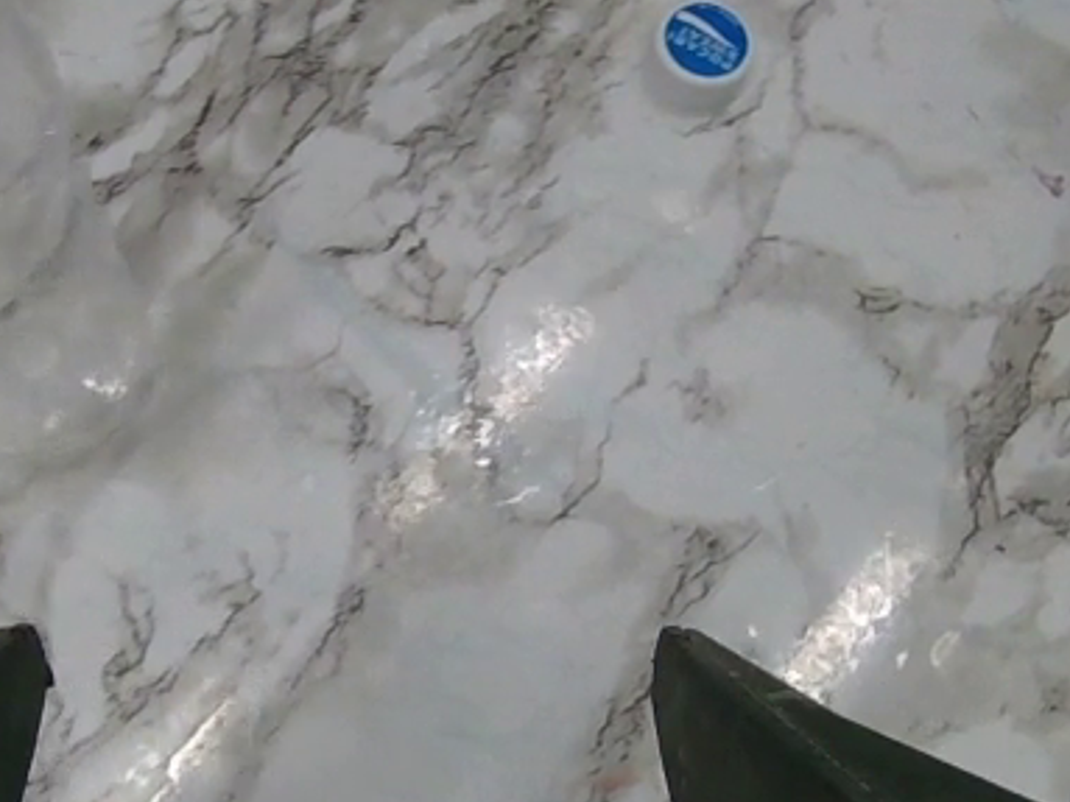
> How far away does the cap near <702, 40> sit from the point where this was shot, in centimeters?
31
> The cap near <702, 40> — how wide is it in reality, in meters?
0.03
